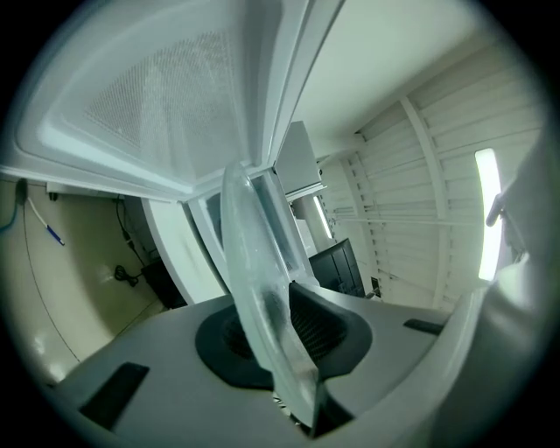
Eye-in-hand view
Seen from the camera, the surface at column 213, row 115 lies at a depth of 0.10 meters.
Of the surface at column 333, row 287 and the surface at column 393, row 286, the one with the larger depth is the surface at column 393, row 286.
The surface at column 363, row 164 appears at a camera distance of 1.90 meters.
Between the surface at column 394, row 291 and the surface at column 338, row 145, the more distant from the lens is the surface at column 394, row 291.
